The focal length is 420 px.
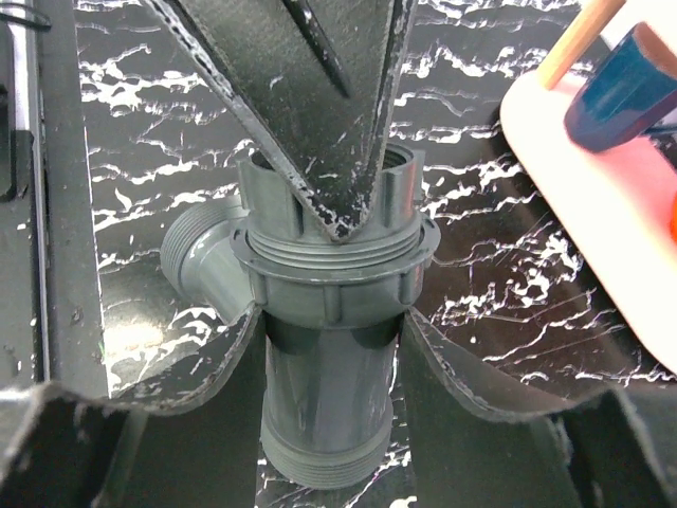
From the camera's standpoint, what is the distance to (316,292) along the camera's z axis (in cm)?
11.3

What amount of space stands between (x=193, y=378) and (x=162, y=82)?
41.1 centimetres

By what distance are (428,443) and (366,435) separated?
66 mm

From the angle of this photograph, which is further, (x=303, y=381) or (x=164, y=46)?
(x=164, y=46)

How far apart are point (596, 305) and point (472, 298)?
0.446 ft

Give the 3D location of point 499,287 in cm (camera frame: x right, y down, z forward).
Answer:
(15.0, 2.7, 39.4)

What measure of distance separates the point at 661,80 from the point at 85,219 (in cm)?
50.9

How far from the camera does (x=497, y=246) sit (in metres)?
0.41

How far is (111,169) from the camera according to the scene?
1.179 feet

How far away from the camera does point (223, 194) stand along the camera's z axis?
0.37 metres

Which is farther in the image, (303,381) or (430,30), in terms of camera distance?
(430,30)

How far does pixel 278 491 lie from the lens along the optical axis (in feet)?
0.94

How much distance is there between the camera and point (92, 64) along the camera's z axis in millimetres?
401

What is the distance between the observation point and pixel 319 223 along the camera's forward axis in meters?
0.11

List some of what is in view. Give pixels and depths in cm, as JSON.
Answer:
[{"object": "short threaded side branch", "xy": [202, 255], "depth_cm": 17.7}]

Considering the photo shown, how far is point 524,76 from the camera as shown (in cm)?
48.8

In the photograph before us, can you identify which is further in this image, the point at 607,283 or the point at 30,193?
the point at 607,283

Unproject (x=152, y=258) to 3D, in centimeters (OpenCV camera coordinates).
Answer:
(-15.4, 0.0, 33.4)
